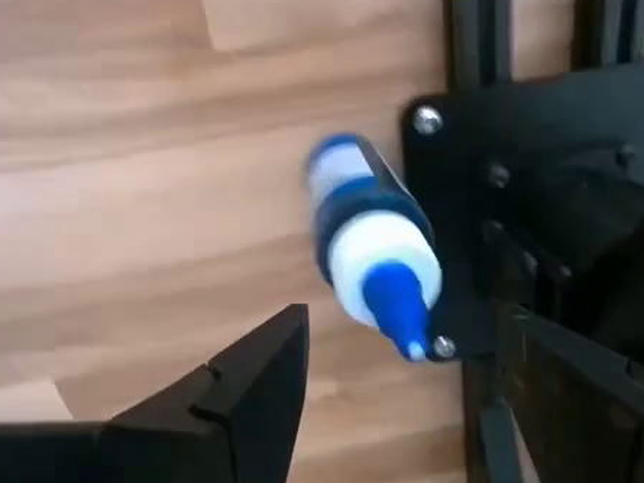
Which lies at the greater depth: the spot at [637, 207] or the spot at [180, 261]? the spot at [180, 261]
Looking at this photo, what's the depth of the spot at [96, 178]? A rough figure will do. 199 millimetres
How far back from the lens is the spot at [463, 436]? A rough figure will do. 289 millimetres
Depth of the spot at [388, 145] from the viewer? A rough figure will do. 202 millimetres
Does the spot at [530, 172] lie beyond 100 millimetres of the camera? yes
